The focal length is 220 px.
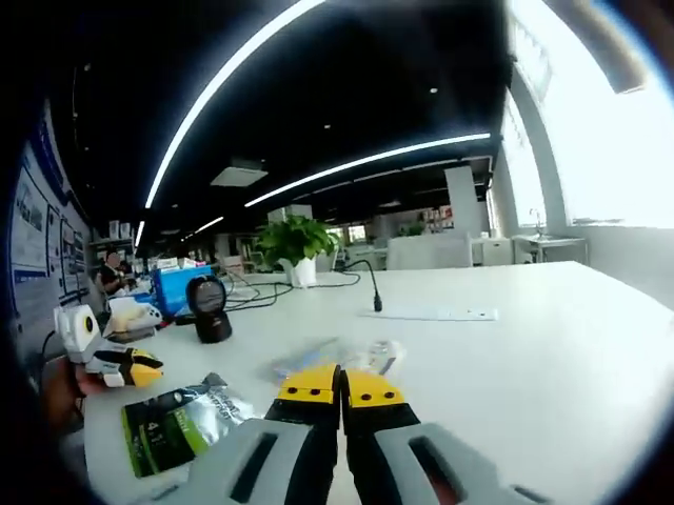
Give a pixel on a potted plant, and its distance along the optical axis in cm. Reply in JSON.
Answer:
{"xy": [295, 244], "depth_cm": 89.4}

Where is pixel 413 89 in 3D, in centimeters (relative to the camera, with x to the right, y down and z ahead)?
(80.0, -215.5, 214.5)

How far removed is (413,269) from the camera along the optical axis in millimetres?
992

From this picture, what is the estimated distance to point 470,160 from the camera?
4.224 meters

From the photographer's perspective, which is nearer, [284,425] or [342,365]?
[284,425]

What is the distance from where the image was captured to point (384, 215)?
527.9 centimetres

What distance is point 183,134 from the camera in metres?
1.882

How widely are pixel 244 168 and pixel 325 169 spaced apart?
5.272 feet

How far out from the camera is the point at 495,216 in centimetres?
476.7

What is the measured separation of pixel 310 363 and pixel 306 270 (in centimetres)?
69.7

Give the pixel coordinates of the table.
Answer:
(548, 337)

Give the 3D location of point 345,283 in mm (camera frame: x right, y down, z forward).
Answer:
(-17, 96, 874)

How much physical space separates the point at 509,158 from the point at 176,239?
8192 mm

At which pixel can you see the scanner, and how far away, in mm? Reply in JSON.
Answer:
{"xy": [212, 308], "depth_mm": 375}

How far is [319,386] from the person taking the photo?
83mm

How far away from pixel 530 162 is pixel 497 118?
1.240 metres

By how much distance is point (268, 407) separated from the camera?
0.621 ft

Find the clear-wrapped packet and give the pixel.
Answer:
[339,357]

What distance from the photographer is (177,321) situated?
18.17 inches

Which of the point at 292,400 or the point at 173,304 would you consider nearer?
the point at 292,400

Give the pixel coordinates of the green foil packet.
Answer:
(174, 423)

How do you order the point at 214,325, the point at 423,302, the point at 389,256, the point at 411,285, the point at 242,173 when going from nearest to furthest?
1. the point at 214,325
2. the point at 423,302
3. the point at 411,285
4. the point at 389,256
5. the point at 242,173
